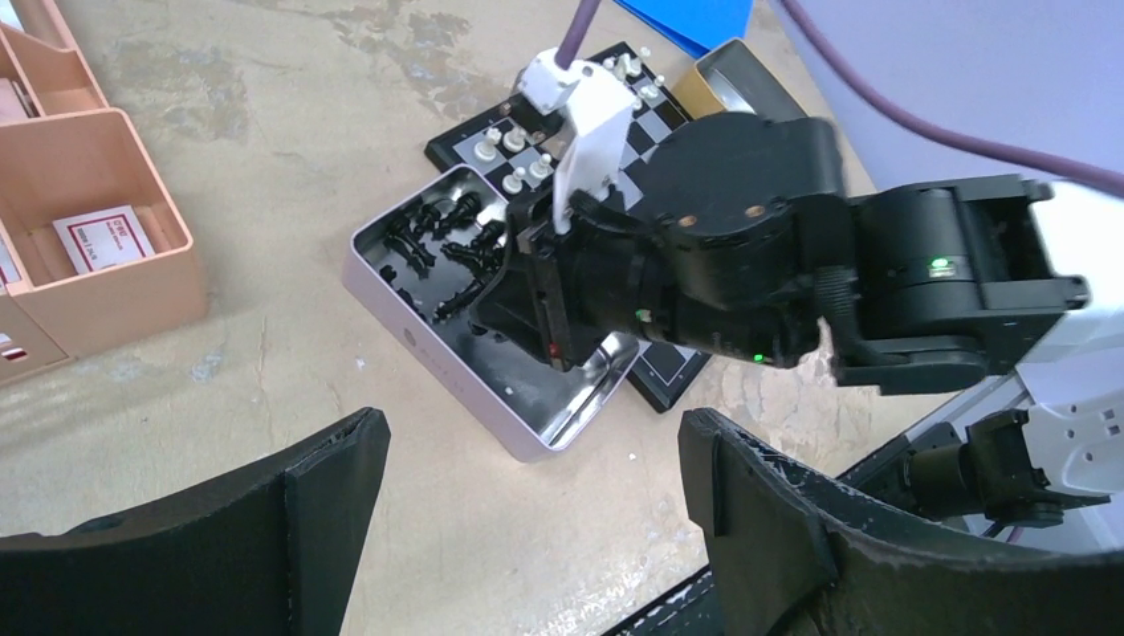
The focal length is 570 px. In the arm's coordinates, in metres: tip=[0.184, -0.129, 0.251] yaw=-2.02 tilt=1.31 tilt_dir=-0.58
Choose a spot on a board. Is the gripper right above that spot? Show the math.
Board: at (668, 365)
Spot straight below the gripper: (385, 520)
Error right in the image ≈ 0.204 m
Error up in the image ≈ 0.129 m
Image right, in the arm's axes = (cos(yaw), sin(yaw)) = (cos(-2.02), sin(-2.02)) = (-0.434, -0.901)
Image up, in the arm's axes = (-sin(yaw), cos(yaw)) = (0.901, -0.434)
Move = error right × image right + error up × image up = 0.204 × (-0.434, -0.901) + 0.129 × (0.901, -0.434) = (0.028, -0.240) m
Goal = tip + move = (0.184, -0.129) + (0.028, -0.240) = (0.212, -0.369) m
Length of the move = √(0.028² + (-0.240)²) = 0.242 m
Lined up (within 0.02 m)? 0.242 ≥ 0.02, so no
